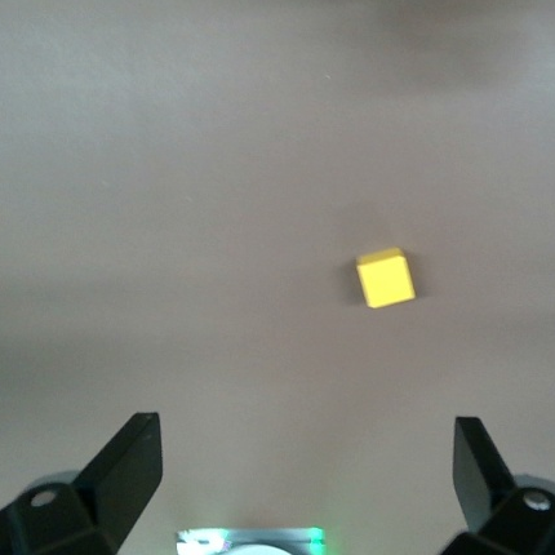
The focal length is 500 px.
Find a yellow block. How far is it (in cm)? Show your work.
Pixel: (386, 279)
Edge pixels: (361, 284), (410, 271)
Span in the image = √((410 − 361)² + (284 − 271)²) = 51 px
Actual span ≈ 5.5 cm
Depth = focal length × actual span ÷ span in the image = 500 × 5.5 ÷ 51 = 53.9 cm
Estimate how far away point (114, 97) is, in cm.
55.9
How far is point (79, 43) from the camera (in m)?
0.55
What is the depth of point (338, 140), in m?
0.56
